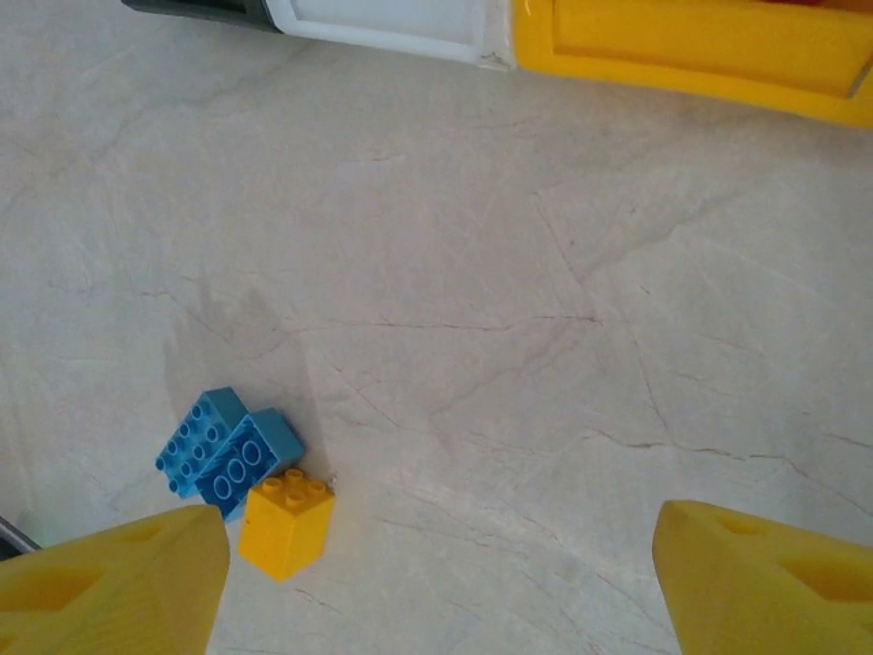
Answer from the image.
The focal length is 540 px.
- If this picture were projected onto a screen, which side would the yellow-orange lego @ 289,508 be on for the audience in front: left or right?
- Left
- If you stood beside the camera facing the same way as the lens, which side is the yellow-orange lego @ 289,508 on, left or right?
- Left
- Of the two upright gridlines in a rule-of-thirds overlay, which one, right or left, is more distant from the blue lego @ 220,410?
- Right
